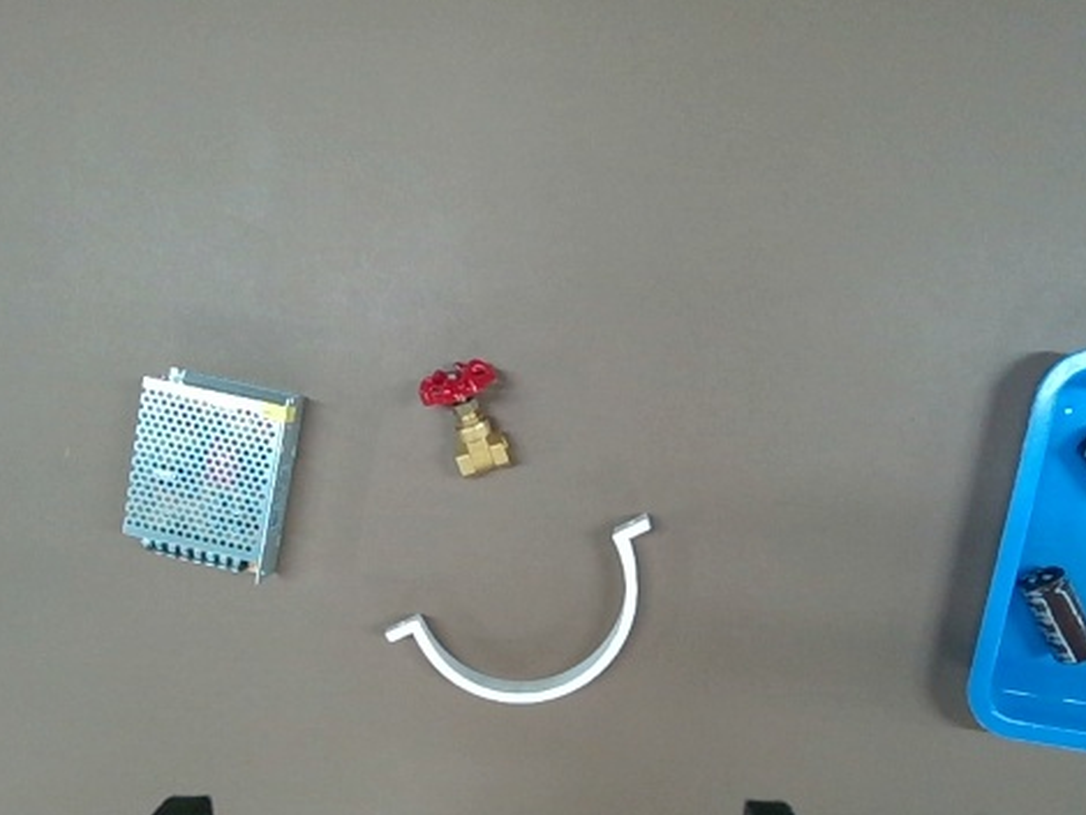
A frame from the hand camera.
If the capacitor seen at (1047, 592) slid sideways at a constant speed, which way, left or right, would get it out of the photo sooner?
right

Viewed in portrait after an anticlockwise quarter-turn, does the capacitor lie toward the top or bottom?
top

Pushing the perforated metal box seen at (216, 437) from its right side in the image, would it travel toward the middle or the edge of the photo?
the edge

